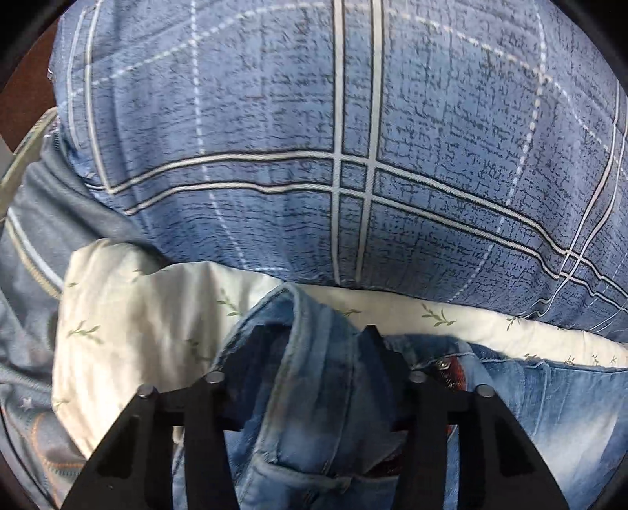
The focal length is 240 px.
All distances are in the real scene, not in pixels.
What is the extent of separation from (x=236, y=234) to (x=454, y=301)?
0.15 meters

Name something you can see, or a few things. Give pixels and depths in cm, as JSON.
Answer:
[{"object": "big blue plaid pillow", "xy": [353, 157], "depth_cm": 9.3}]

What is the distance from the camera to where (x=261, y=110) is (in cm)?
8.5

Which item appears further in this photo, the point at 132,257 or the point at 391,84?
the point at 132,257

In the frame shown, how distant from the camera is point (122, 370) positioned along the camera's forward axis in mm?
76

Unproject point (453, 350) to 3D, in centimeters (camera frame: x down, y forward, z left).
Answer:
(5.1, 12.9, -8.9)

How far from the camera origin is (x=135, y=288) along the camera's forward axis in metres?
0.10

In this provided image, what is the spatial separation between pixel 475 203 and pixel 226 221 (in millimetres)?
133

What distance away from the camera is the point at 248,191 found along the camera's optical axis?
11.6 centimetres

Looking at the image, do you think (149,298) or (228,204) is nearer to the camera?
(149,298)

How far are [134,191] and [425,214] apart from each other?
169mm

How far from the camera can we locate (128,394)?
73mm

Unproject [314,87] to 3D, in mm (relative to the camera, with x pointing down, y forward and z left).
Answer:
(-72, 75, 0)

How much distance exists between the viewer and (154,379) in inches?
3.45

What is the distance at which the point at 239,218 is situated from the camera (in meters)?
0.13

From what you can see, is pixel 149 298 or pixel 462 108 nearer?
pixel 462 108

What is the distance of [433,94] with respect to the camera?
0.07 meters

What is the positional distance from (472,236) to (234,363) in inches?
4.90
